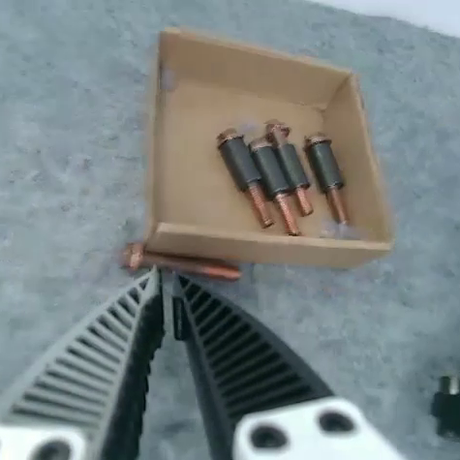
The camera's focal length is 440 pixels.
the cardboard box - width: 166 mm
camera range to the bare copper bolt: 264 mm
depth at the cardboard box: 263 mm
